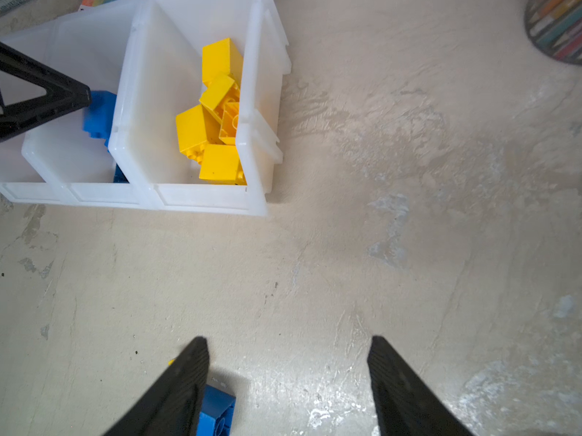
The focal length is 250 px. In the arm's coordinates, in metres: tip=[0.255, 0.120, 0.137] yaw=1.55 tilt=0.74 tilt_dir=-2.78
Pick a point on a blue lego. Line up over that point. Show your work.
Blue lego: pixel (99, 112)
Where the gripper would land: (333, 308)
Offset right in the picture ~ -0.217 m
Offset up in the picture ~ 0.175 m
Picture right, in the arm's axes = (cos(yaw), sin(yaw)) = (cos(1.55), sin(1.55)) = (0.021, 1.000)
Picture up, in the arm's axes = (-sin(yaw), cos(yaw)) = (-1.000, 0.021)
Move = offset right * picture right + offset up * picture up = -0.217 * (0.021, 1.000) + 0.175 * (-1.000, 0.021) = (-0.180, -0.213) m
Goal = tip + move = (0.255, 0.120) + (-0.180, -0.213) = (0.075, -0.093) m
Length of the move = sqrt((-0.180)**2 + (-0.213)**2) = 0.279 m
Lined up before moving (within 0.02 m)? 0.279 >= 0.02, so no
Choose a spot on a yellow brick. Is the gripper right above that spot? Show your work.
Yellow brick: pixel (196, 124)
Where the gripper would land: (333, 308)
Offset right in the picture ~ -0.119 m
Offset up in the picture ~ 0.159 m
Picture right, in the arm's axes = (cos(yaw), sin(yaw)) = (cos(1.55), sin(1.55)) = (0.021, 1.000)
Picture up, in the arm's axes = (-sin(yaw), cos(yaw)) = (-1.000, 0.021)
Move = offset right * picture right + offset up * picture up = -0.119 * (0.021, 1.000) + 0.159 * (-1.000, 0.021) = (-0.161, -0.116) m
Goal = tip + move = (0.255, 0.120) + (-0.161, -0.116) = (0.094, 0.004) m
Length of the move = sqrt((-0.161)**2 + (-0.116)**2) = 0.198 m
Lined up (within 0.02 m)? 0.198 >= 0.02, so no
